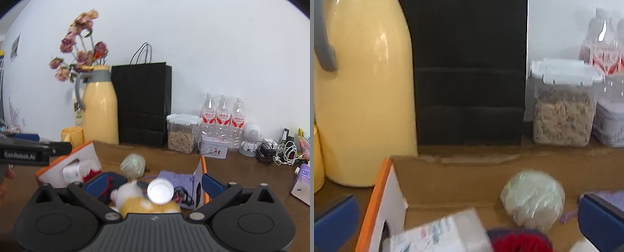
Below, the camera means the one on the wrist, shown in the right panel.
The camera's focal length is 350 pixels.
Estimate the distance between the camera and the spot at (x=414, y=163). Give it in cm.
36.3

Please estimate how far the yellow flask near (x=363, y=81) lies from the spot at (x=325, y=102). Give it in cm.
5.8

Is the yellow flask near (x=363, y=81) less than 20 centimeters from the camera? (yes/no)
No.

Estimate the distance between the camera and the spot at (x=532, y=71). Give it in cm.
51.9

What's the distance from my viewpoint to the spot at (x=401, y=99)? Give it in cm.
43.1

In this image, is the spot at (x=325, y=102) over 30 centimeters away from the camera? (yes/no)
Yes.

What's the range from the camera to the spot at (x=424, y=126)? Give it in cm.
55.6

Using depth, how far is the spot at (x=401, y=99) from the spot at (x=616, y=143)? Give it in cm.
35.9

